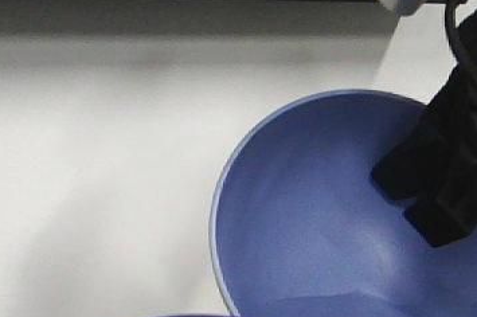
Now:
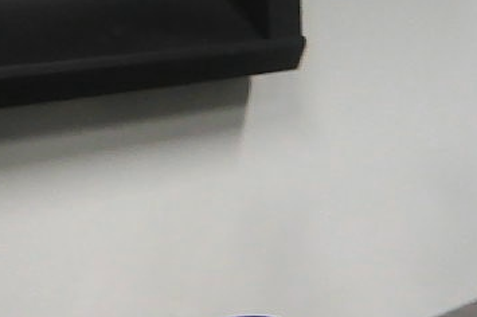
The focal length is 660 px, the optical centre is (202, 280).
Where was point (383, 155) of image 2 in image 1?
out of view
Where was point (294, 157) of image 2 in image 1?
hidden
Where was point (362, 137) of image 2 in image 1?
out of view
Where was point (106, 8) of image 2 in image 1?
out of view
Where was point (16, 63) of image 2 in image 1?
out of view
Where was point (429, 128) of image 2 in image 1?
out of view
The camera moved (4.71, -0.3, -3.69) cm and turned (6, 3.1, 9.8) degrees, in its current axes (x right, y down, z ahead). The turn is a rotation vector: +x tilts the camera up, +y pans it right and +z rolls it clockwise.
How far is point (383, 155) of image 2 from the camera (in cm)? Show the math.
Match in image 1: out of view, so can't triangulate
Depth ≈ 67.4 cm
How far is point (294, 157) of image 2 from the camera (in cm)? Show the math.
Match in image 1: hidden, so can't triangulate
Depth ≈ 62.0 cm
